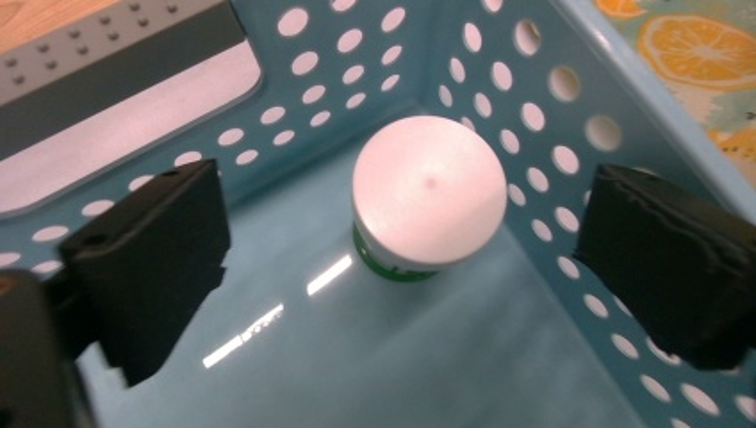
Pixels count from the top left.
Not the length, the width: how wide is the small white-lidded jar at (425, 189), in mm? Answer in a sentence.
From the image, the width of the small white-lidded jar at (425, 189) is estimated at 40 mm.
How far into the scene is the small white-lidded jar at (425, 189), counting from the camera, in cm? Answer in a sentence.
Looking through the camera, the small white-lidded jar at (425, 189) is about 10.0 cm away.
